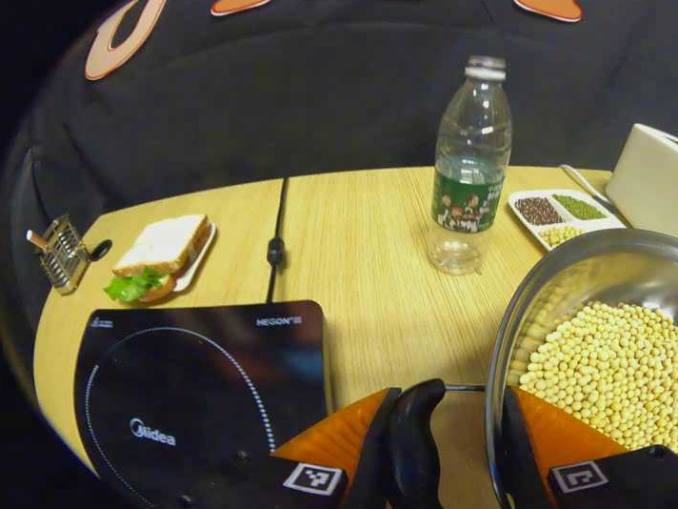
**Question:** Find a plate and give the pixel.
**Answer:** (201, 255)

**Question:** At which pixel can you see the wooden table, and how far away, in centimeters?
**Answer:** (367, 243), 36.6 cm

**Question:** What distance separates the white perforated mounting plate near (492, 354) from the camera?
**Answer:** no white perforated mounting plate visible

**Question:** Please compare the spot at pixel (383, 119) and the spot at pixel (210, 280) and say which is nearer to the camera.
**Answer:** the spot at pixel (210, 280)

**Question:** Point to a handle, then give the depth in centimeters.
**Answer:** (414, 458), 8.7 cm

